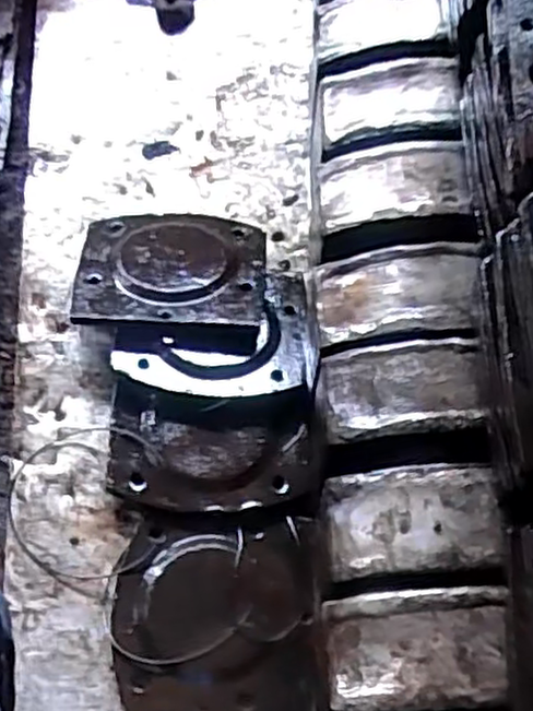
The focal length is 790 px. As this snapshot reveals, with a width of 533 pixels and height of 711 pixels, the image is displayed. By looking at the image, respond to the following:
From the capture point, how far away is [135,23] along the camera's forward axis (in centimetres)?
93.0

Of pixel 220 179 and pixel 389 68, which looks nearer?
pixel 389 68

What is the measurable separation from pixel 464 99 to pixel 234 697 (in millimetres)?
443

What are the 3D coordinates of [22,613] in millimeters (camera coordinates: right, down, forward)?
(-176, 186, 553)

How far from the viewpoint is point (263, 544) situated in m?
0.597

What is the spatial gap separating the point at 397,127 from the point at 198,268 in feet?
0.662

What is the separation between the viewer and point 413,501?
43.8cm

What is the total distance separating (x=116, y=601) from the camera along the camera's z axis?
22.22 inches

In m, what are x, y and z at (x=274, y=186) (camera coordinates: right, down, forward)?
(0.007, -0.163, 0.797)

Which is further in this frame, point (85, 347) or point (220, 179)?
point (220, 179)

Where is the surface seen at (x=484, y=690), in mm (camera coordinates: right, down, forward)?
(109, 168, 385)

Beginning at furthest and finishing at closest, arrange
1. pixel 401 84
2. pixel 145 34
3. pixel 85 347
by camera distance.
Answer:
pixel 145 34
pixel 85 347
pixel 401 84

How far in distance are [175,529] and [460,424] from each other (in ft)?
0.784

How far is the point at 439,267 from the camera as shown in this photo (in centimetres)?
51.8

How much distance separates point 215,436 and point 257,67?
1.541 feet

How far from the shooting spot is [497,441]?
0.445m

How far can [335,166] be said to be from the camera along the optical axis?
57.4 centimetres

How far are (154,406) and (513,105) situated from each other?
33.6cm

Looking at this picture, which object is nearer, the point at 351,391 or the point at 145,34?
the point at 351,391

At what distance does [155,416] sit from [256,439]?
0.082 metres

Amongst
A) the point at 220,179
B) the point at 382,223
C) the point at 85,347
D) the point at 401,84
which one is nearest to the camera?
the point at 382,223

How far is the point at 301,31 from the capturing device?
91.6cm

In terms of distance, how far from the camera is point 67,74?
88.7cm
